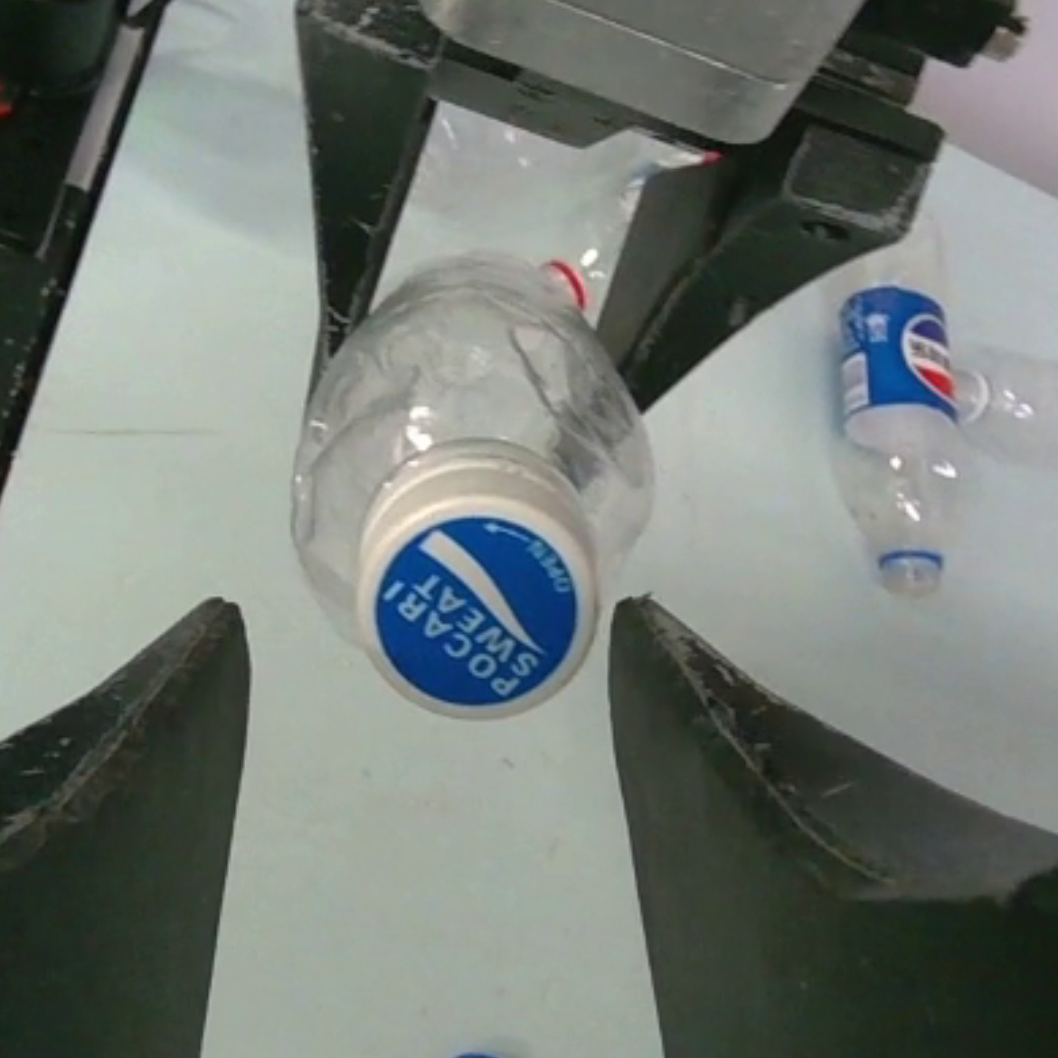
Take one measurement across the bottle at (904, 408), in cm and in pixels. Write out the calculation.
Actual span ≈ 5.6 cm
Endpoints: (842, 405), (953, 411)
Span in the image = √((953 - 842)² + (411 - 405)²) = 111 px
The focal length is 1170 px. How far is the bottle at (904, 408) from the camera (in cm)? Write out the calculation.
Distance from the camera = focal length · actual span / span in the image = 1170 · 5.6 / 111 = 59.0 cm
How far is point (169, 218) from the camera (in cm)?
52.1
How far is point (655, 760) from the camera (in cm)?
11.0
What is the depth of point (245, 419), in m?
0.494
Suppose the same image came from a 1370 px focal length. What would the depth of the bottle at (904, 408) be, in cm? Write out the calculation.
Distance from the camera = focal length · actual span / span in the image = 1370 · 5.6 / 111 = 69.1 cm
